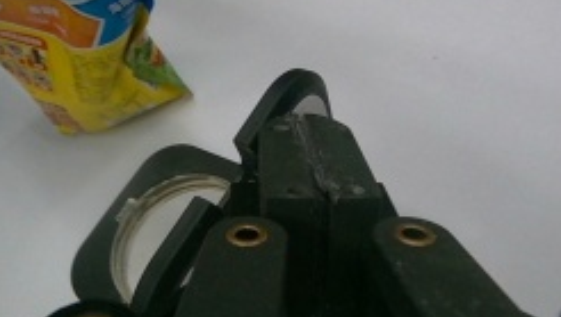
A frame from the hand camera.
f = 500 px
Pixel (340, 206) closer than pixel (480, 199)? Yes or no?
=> yes
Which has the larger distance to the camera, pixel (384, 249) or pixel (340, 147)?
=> pixel (340, 147)
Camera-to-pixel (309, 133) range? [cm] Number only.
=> 12.4
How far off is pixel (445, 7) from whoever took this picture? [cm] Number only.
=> 32.7
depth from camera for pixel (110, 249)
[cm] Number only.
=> 28.0
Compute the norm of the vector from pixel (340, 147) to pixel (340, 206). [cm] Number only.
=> 2.9
